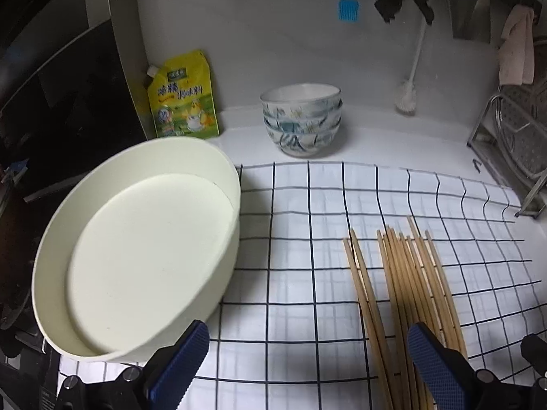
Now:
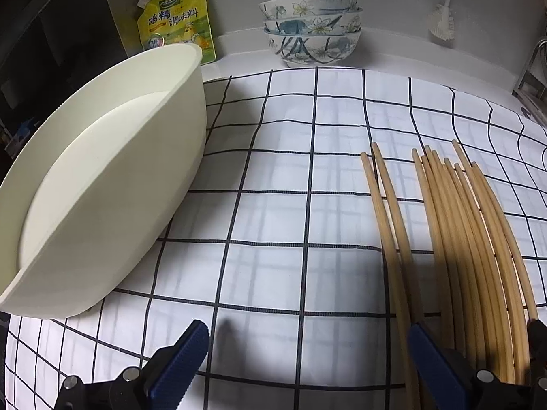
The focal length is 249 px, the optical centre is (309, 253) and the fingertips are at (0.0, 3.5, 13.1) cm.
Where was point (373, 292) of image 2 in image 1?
[355, 327]
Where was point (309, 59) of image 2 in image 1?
[301, 150]
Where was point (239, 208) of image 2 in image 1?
[270, 282]
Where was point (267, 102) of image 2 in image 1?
[274, 194]
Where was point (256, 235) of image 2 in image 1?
[284, 298]
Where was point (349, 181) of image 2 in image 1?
[336, 260]
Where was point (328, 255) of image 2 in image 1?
[328, 308]
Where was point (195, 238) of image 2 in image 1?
[244, 302]
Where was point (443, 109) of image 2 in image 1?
[401, 189]
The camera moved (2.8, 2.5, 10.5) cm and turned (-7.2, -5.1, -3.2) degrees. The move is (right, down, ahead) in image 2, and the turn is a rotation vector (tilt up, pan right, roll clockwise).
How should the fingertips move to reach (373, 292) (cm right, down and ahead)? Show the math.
In image 1: (355, 327)
Lens distortion: small
With the camera's turn undone = (355, 327) rotated by (7.2, 5.1, 3.2) degrees = (373, 298)
Parallax in y = 298 - 292 = 6 px, too small to triangulate
Depth by eye: about 13.3 cm
Right of the camera: about 3.6 cm
Down from the camera: about 2.1 cm
From the fingertips = (right, down, depth) - fingertips = (3.6, 2.1, 13.3) - (0.0, 3.5, 13.1) = (3.6, -1.4, 0.2) cm
Is that point where the fingertips would close? maybe
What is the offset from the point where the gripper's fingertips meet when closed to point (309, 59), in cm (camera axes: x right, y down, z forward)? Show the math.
In image 1: (301, 150)
Lens distortion: too large to triangulate
Depth by eye: about 21.6 cm
Right of the camera: about 0.1 cm
Down from the camera: about -21.7 cm
From the fingertips = (right, down, depth) - fingertips = (0.1, -21.7, 21.6) - (0.0, 3.5, 13.1) = (0.1, -25.2, 8.5) cm
Is that point where the fingertips would close? no
